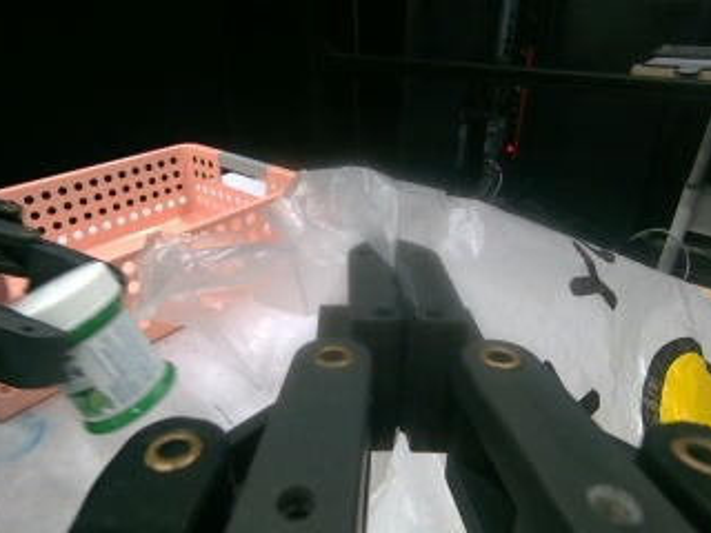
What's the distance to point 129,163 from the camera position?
~500 mm
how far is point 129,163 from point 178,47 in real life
~860 mm
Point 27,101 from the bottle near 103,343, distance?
~1014 mm
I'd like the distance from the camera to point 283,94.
~1509 mm
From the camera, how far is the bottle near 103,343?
~168 mm
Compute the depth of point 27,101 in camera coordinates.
~938 mm
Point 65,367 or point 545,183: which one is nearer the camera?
Point 65,367
